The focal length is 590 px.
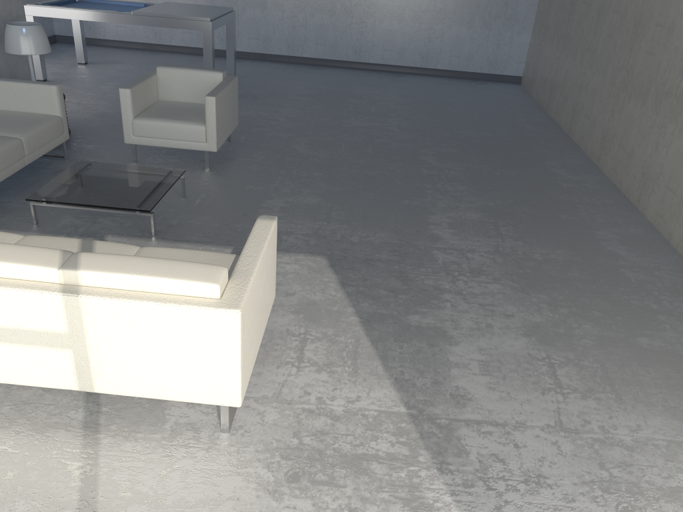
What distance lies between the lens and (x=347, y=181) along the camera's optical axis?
4.81m

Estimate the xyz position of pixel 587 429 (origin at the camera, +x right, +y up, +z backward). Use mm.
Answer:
(1032, -727, -2485)

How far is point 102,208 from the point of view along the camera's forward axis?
366 centimetres

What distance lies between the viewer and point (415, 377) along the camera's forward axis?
2.70 m

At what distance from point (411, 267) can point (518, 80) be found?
20.5 feet

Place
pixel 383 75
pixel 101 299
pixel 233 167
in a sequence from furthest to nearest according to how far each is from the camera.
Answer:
pixel 383 75 > pixel 233 167 > pixel 101 299

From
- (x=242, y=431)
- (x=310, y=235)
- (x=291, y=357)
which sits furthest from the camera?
(x=310, y=235)

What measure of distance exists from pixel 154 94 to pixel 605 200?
12.7 ft

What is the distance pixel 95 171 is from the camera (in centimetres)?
408

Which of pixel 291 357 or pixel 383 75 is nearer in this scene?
pixel 291 357

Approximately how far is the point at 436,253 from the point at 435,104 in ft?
13.2

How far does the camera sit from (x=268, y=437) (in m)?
2.31

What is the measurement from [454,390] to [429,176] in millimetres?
2739

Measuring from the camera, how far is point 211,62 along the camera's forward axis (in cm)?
664

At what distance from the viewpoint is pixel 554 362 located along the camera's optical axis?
287cm

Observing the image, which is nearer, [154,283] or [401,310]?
[154,283]

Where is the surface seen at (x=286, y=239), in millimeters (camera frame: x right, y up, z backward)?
(-355, 110, -3816)

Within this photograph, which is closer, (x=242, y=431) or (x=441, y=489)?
(x=441, y=489)

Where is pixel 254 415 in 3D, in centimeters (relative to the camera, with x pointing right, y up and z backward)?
(-35, -65, -241)

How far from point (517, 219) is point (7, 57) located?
4542 mm

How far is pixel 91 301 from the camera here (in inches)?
80.2

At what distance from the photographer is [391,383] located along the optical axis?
8.69 ft

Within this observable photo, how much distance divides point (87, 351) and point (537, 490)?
5.66 ft
